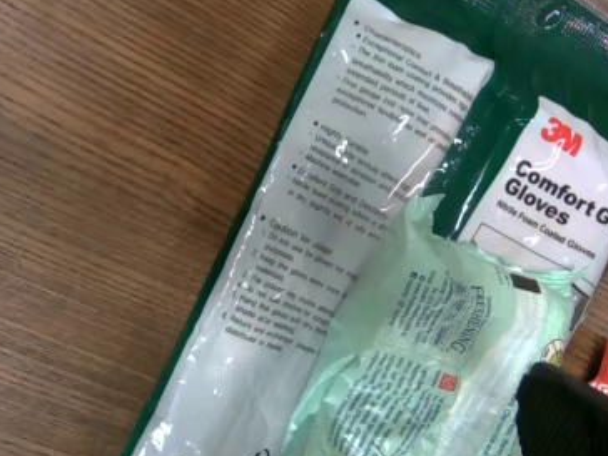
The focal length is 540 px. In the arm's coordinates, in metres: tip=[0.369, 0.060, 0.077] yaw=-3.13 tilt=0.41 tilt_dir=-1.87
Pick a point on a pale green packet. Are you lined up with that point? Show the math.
Pale green packet: at (446, 319)
Going straight down, the gripper lands at: (206, 288)
Gap right in the image ≈ 0.065 m
Gap up in the image ≈ -0.002 m
Image right, in the arm's axes = (cos(yaw), sin(yaw)) = (cos(-3.13), sin(-3.13)) = (-1.000, -0.012)
Image up, in the arm's axes = (-sin(yaw), cos(yaw)) = (0.012, -1.000)
Move = gap right × image right + gap up × image up = 0.065 × (-1.000, -0.012) + (-0.002) × (0.012, -1.000) = (-0.065, 0.001) m
Target = tip + move = (0.369, 0.060) + (-0.065, 0.001) = (0.304, 0.061) m
Length of the move = √((-0.065)² + 0.001²) = 0.065 m
Lined up (within 0.02 m)? 0.065 ≥ 0.02, so no
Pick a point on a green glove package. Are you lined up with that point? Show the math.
Green glove package: at (495, 94)
Going straight down, the gripper lands at: (206, 288)
Gap right in the image ≈ 0.096 m
Gap up in the image ≈ 0.066 m
Image right, in the arm's axes = (cos(yaw), sin(yaw)) = (cos(-3.13), sin(-3.13)) = (-1.000, -0.012)
Image up, in the arm's axes = (-sin(yaw), cos(yaw)) = (0.012, -1.000)
Move = gap right × image right + gap up × image up = 0.096 × (-1.000, -0.012) + 0.066 × (0.012, -1.000) = (-0.095, -0.067) m
Target = tip + move = (0.369, 0.060) + (-0.095, -0.067) = (0.274, -0.007) m
Length of the move = √((-0.095)² + (-0.067)²) = 0.116 m
Lined up (within 0.02 m)? 0.116 ≥ 0.02, so no
